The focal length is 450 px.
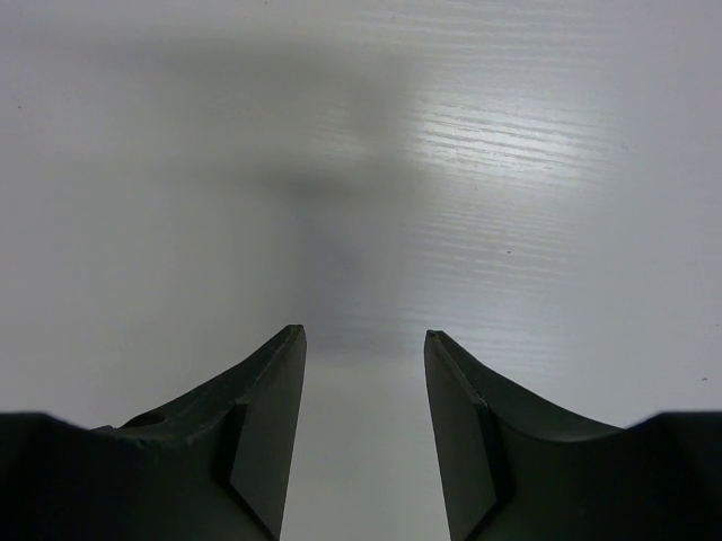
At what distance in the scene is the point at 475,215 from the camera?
21.0cm

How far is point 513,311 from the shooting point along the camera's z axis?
225 millimetres

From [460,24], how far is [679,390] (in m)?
0.22

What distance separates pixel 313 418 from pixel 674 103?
234 millimetres

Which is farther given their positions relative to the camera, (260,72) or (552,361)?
(552,361)

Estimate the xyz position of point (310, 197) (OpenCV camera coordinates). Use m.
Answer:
(-0.028, -0.037, 0.210)

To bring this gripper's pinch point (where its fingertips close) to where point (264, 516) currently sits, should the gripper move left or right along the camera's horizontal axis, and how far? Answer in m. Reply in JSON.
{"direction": "left", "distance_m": 0.020}

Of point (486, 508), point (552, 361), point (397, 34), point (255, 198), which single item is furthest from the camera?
point (552, 361)

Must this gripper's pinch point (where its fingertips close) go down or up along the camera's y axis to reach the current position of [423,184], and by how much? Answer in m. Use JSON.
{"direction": "up", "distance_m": 0.064}

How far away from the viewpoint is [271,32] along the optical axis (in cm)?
18.8

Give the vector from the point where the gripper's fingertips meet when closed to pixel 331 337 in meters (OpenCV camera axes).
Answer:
(-0.017, 0.011, 0.084)

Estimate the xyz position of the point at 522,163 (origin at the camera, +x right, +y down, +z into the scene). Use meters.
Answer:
(0.070, -0.051, 0.202)

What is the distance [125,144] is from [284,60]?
3.32 inches

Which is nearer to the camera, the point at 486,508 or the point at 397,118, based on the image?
the point at 486,508

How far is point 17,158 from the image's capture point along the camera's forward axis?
0.21 metres

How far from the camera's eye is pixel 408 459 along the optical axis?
0.839ft

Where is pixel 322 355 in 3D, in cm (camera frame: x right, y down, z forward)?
(-2.5, 4.2, 23.6)

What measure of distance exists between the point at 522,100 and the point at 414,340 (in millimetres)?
125

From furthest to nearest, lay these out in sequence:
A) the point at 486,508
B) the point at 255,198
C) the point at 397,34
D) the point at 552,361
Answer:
the point at 552,361 → the point at 255,198 → the point at 397,34 → the point at 486,508

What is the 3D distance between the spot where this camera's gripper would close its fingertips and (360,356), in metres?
0.09

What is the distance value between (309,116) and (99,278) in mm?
137

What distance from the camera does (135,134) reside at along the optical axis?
0.666ft

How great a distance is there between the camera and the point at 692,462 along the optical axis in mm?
31

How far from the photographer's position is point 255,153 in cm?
20.4

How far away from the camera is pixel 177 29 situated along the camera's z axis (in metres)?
0.19

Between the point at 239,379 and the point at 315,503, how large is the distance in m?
0.21
